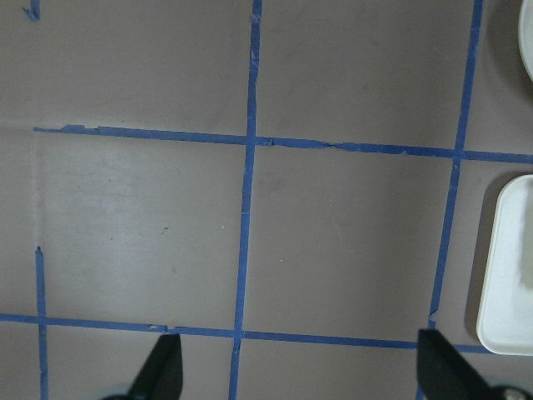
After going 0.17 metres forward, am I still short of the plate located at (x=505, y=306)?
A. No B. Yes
B. Yes
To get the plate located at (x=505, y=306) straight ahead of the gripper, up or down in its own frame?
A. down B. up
A. down
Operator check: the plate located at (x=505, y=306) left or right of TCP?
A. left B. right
B. right
